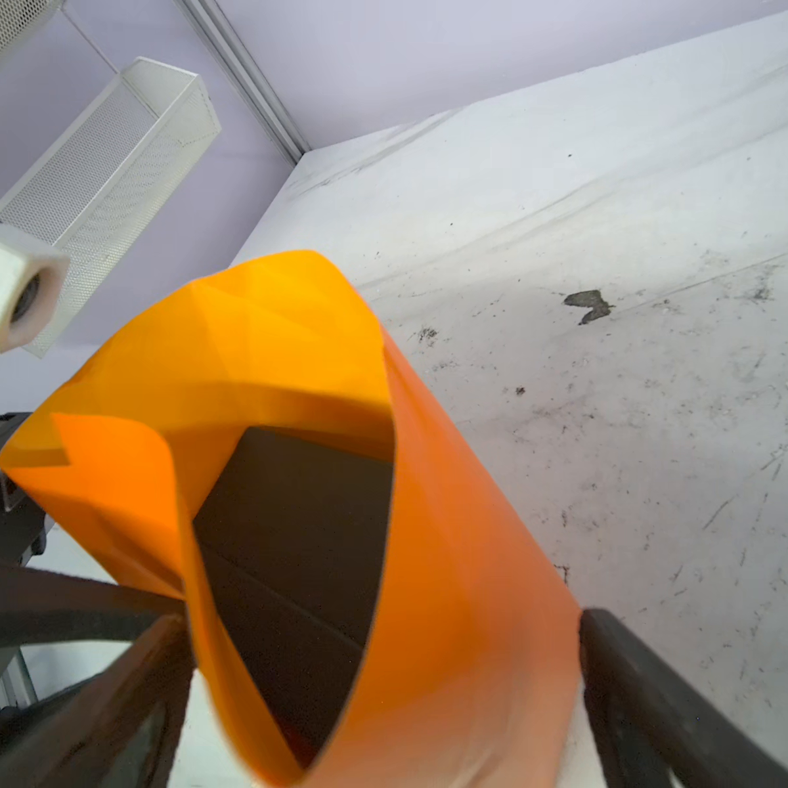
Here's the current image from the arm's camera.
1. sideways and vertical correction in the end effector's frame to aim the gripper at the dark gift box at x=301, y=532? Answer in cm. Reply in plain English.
Shift 2.7 centimeters left and 3.3 centimeters down.
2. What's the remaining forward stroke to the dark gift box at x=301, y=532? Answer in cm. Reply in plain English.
The dark gift box at x=301, y=532: 6.1 centimeters.
